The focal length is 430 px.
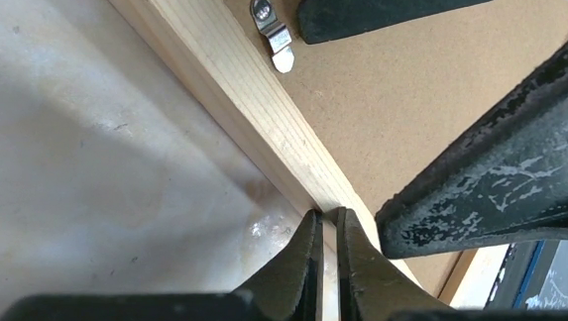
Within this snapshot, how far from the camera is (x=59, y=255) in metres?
0.111

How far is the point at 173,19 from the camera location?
97mm

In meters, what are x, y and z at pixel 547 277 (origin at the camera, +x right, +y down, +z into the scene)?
(0.269, 0.120, 0.408)

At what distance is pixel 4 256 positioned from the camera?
0.104 metres

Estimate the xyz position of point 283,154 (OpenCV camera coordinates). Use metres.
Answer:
(0.000, -0.002, 0.125)

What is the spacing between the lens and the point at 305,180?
134 mm

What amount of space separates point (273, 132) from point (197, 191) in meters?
0.031

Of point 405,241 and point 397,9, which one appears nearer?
point 405,241

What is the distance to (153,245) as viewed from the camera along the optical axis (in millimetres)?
127

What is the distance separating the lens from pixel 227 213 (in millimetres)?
142

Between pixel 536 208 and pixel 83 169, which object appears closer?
pixel 536 208

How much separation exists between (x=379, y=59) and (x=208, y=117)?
0.238 feet

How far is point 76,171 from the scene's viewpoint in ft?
0.360

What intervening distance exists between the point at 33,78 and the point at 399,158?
0.136m

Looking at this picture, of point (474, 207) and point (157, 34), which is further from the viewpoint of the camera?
point (157, 34)

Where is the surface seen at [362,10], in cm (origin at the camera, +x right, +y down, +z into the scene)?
(2.4, -4.5, 12.8)

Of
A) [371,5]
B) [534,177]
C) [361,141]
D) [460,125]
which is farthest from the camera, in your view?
[460,125]

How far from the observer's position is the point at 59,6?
0.328 feet

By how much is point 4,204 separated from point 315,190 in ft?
0.265

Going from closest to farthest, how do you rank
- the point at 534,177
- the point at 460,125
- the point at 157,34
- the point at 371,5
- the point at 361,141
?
the point at 534,177, the point at 157,34, the point at 371,5, the point at 361,141, the point at 460,125

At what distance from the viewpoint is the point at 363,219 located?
158mm

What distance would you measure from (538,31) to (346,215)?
0.196 metres
